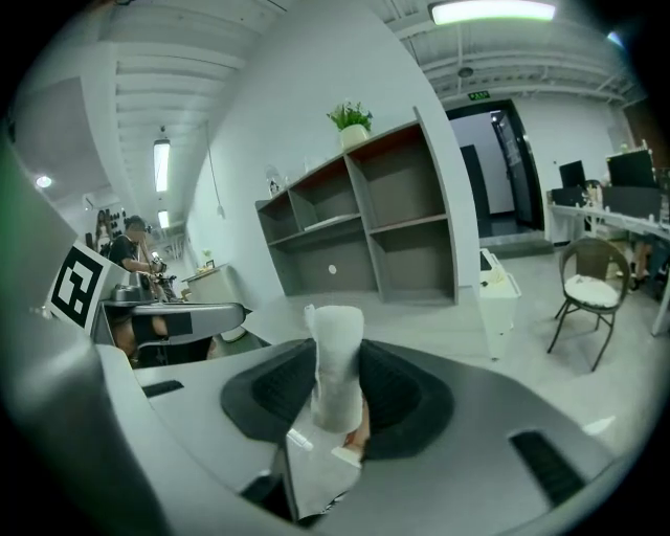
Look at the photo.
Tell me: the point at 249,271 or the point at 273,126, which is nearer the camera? The point at 273,126, I think.
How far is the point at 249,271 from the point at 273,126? My estimate is 1166 millimeters.
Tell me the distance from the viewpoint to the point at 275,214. About 840 millimeters.
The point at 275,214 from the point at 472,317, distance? I get 973 millimeters.
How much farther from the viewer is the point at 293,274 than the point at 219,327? by 805 millimeters
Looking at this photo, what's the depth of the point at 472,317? It's roughly 324 millimeters from the lens.
